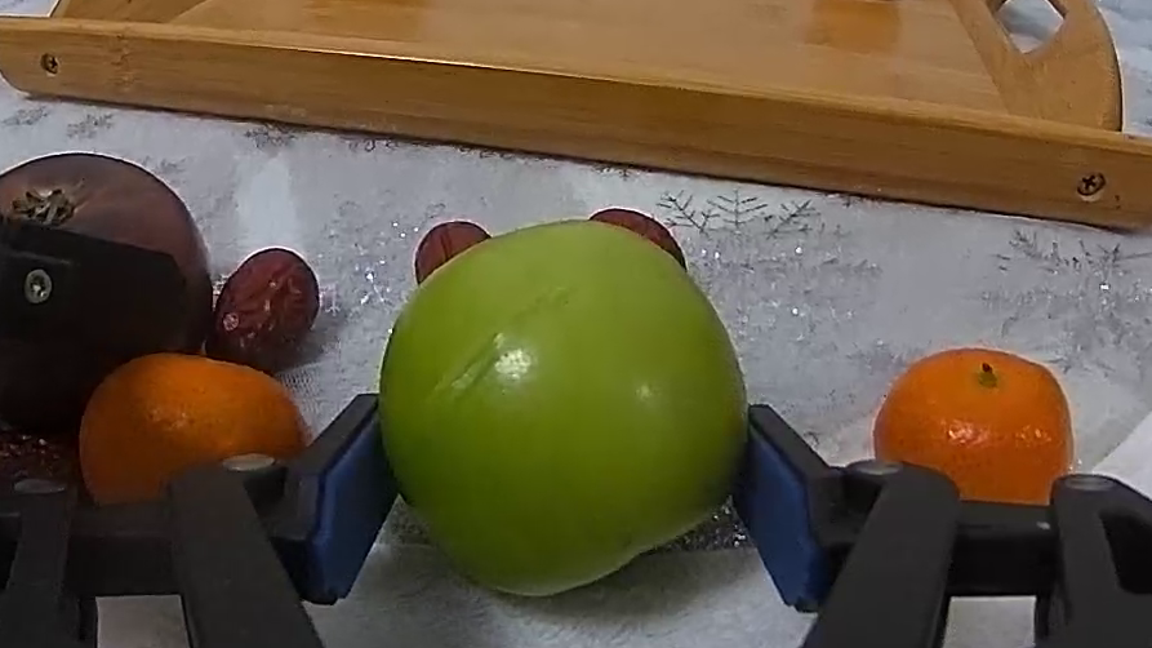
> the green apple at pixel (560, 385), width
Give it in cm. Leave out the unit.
4.8
